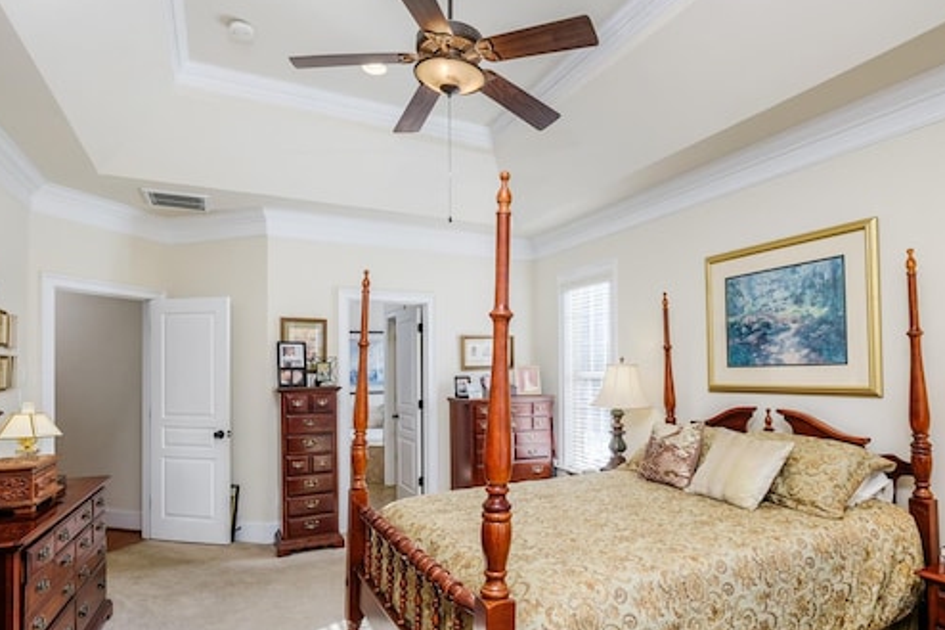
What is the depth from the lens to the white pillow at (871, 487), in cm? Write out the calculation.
Opposite edges: (848, 501), (893, 501)
True size across the line of sight ≈ 21.3 cm
Size in the image = 893 - 848 = 45 px
Focal length ≈ 560 px
Distance from the camera = focal length × true size / size in the image = 560 × 21.3 / 45 = 265.1 cm
